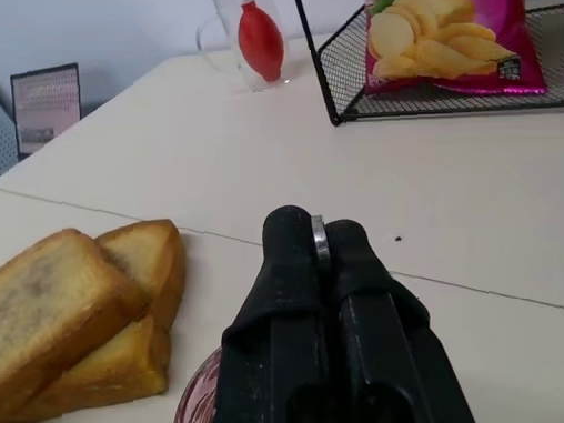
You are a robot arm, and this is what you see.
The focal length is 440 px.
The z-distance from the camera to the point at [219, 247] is 29.7cm.
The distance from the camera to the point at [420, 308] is 7.3cm.
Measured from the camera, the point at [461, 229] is 24.1cm away.
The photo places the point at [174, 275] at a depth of 26.4cm.
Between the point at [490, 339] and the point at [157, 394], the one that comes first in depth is the point at [490, 339].
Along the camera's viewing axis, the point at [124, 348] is 21.9cm out.
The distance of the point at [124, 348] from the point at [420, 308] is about 18.6cm.
